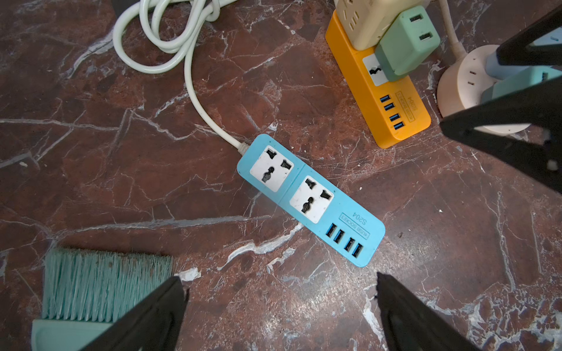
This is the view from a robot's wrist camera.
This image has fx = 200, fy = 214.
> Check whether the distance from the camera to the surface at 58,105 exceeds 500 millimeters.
No.
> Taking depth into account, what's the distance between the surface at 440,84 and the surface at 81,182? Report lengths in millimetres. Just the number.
436
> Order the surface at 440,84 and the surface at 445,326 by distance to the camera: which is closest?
surface at 445,326
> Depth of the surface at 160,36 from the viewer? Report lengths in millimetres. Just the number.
243
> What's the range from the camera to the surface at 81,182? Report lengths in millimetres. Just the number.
218
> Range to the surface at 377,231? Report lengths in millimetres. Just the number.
195
